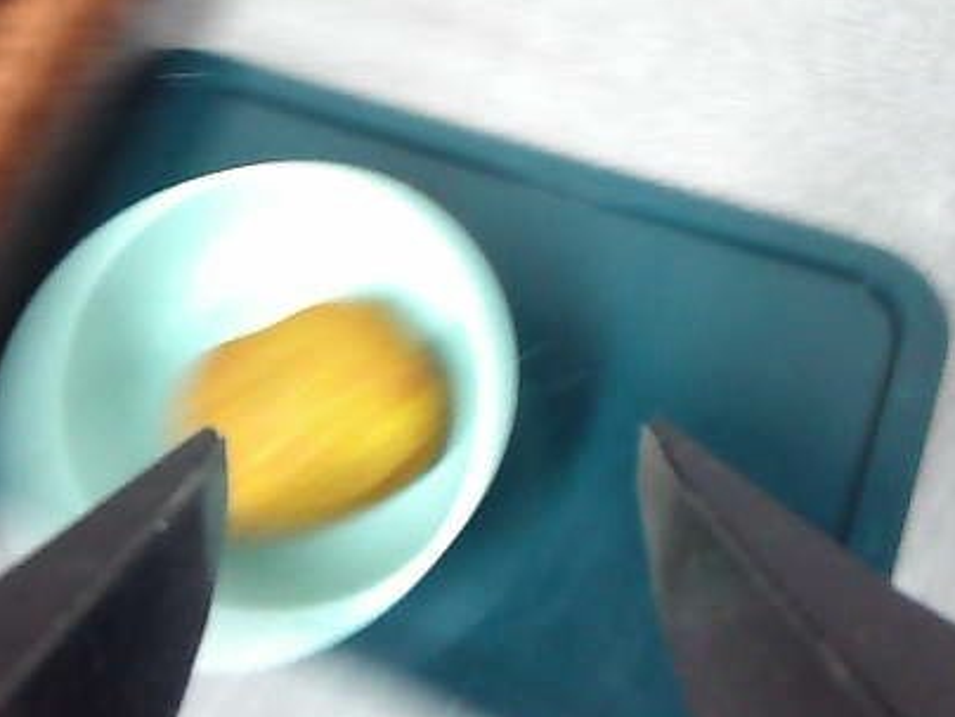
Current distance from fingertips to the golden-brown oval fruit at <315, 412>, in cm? 14.1cm
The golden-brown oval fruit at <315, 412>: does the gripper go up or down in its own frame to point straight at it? down
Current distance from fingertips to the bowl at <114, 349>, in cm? 18.2cm
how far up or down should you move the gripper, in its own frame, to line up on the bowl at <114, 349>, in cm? down by 6.6cm
